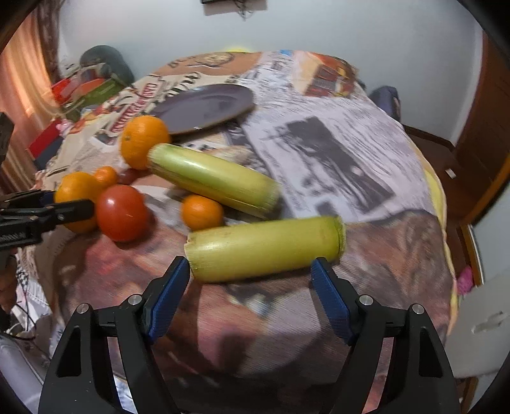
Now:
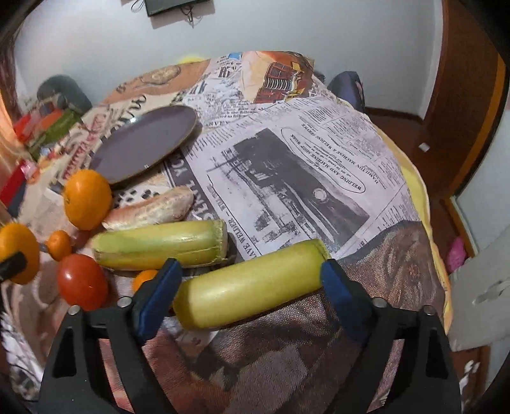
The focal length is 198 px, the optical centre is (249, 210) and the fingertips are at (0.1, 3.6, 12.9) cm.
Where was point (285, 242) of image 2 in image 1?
[326, 199]
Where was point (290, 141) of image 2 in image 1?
[334, 129]
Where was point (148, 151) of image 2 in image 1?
[205, 116]
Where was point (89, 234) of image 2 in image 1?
[138, 174]
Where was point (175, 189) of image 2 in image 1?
[233, 146]
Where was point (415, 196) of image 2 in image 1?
[434, 197]
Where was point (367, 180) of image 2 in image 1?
[396, 170]
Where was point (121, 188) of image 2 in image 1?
[176, 141]
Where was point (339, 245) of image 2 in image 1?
[369, 210]
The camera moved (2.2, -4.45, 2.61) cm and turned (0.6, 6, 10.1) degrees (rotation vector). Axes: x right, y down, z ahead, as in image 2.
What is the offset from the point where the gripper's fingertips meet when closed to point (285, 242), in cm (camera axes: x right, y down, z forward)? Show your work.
Match in image 1: (326, 199)
Lens distortion: small
With the camera's turn undone = (326, 199) rotated by (-0.6, -6, -10.1) degrees = (300, 190)
Shift in y = 190 - 242 = -52 px
Pixels from centre = 190 - 210 = -20 px
Depth = (focal length * move down - pixels from centre * move ahead) / shift = (198 * (-4.45) - (-20) * 2.61) / (-52) = (-881.1 - (-52.2)) / (-52) = -828.9 / (-52) = 15.9 cm
Right of the camera = (x - centre x) * depth / focal length = (285 - 249) * 15.9 / 198 = 2.9 cm
Down from the camera = (y - centre y) * depth / focal length = (242 - 210) * 15.9 / 198 = 2.6 cm
From the fingertips = (right, down, depth) - fingertips = (2.9, 2.6, 15.9) - (0.1, 3.6, 12.9) = (2.8, -1.0, 3.0) cm
Between the fingers? no
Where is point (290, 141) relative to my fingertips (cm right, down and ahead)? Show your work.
Match in image 1: (334, 129)
Lens distortion: too large to triangulate
Estimated depth ~ 23.1 cm
Right of the camera ~ 5.1 cm
Down from the camera ~ -8.6 cm
From the fingertips = (right, down, depth) - fingertips = (5.1, -8.6, 23.1) - (0.1, 3.6, 12.9) = (5.0, -12.2, 10.2) cm
Between the fingers? no
